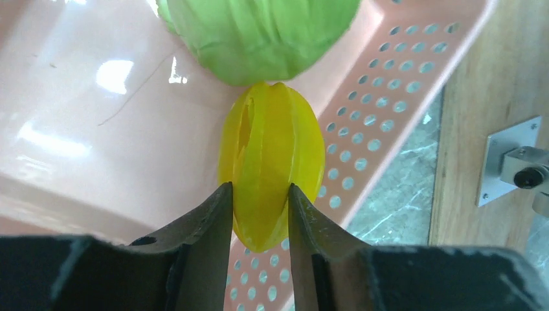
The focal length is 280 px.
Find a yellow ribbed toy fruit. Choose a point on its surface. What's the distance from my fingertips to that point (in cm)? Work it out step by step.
Where the fingertips would meet: pixel (262, 190), depth ≈ 14.9 cm
Yellow ribbed toy fruit: pixel (271, 157), depth ≈ 13.7 cm
Ahead = object depth − fingertip depth = 13.7 − 14.9 = -1.2 cm
Right of the fingertips ≈ 0.5 cm
Down from the fingertips ≈ -1.8 cm
Straight-line distance = √(ahead² + right² + down²) = √((-1.2)² + 0.5² + (-1.8)²) = 2.2 cm
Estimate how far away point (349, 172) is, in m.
0.18
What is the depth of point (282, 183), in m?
0.14
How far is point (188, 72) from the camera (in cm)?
18.6
